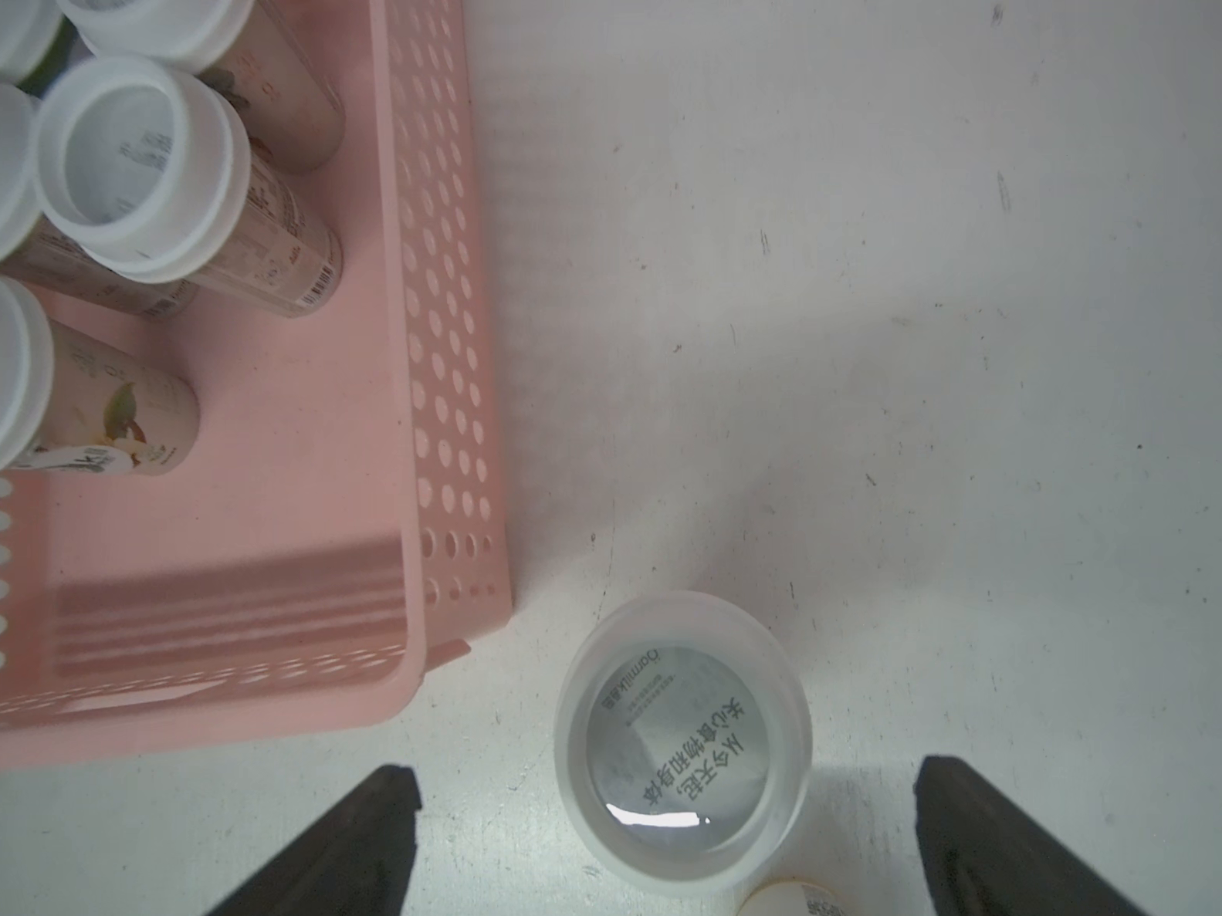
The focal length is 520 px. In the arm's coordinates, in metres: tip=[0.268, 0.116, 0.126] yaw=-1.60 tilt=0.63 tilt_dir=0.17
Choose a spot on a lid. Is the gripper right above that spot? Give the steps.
Lid: pixel (685, 718)
Spot straight below the gripper: (672, 718)
Error right in the image ~ 0.003 m
Error up in the image ~ -0.001 m
Image right, in the arm's axes = (cos(yaw), sin(yaw)) = (cos(-1.60), sin(-1.60)) = (-0.029, -1.000)
Image up, in the arm's axes = (-sin(yaw), cos(yaw)) = (1.000, -0.029)
Move = error right * image right + error up * image up = 0.003 * (-0.029, -1.000) + (-0.001) * (1.000, -0.029) = (-0.001, -0.003) m
Goal = tip + move = (0.268, 0.116) + (-0.001, -0.003) = (0.267, 0.113) m
Distance to move = sqrt((-0.001)**2 + (-0.003)**2) = 0.003 m
Lined up (within 0.02 m)? 0.003 < 0.02, so yes
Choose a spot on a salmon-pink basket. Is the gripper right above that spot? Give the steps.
Salmon-pink basket: pixel (248, 596)
Spot straight below the gripper: (672, 718)
Error right in the image ~ -0.198 m
Error up in the image ~ 0.022 m
Image right, in the arm's axes = (cos(yaw), sin(yaw)) = (cos(-1.60), sin(-1.60)) = (-0.029, -1.000)
Image up, in the arm's axes = (-sin(yaw), cos(yaw)) = (1.000, -0.029)
Move = error right * image right + error up * image up = -0.198 * (-0.029, -1.000) + 0.022 * (1.000, -0.029) = (0.028, 0.197) m
Goal = tip + move = (0.268, 0.116) + (0.028, 0.197) = (0.296, 0.313) m
Distance to move = sqrt(0.028**2 + 0.197**2) = 0.199 m
Lined up (within 0.02 m)? 0.199 >= 0.02, so no
